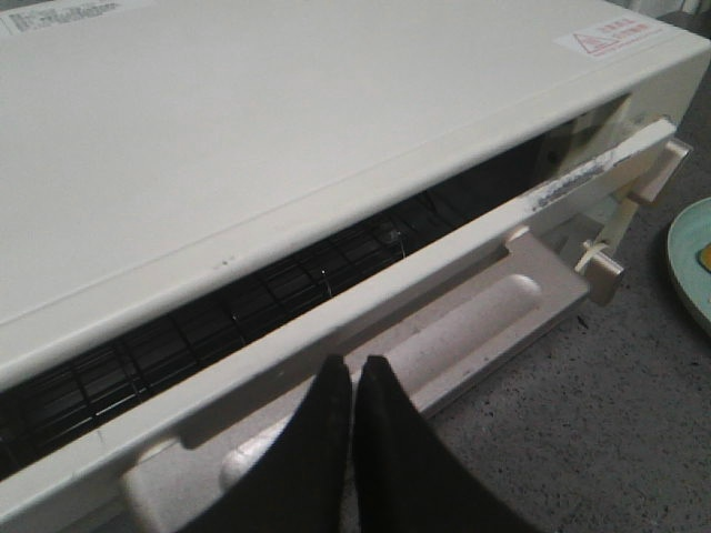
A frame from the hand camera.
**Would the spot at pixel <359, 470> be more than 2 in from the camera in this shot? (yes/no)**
yes

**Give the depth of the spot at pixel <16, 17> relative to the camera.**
Judging by eye, the spot at pixel <16, 17> is 9.3 in from the camera.

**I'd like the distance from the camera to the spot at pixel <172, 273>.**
The spot at pixel <172, 273> lies at roughly 5.2 in from the camera.

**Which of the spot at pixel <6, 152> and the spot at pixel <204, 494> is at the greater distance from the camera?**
Of the pair the spot at pixel <6, 152> and the spot at pixel <204, 494>, the one farther out is the spot at pixel <6, 152>.

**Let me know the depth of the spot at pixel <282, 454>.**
The spot at pixel <282, 454> is at a depth of 3.0 in.

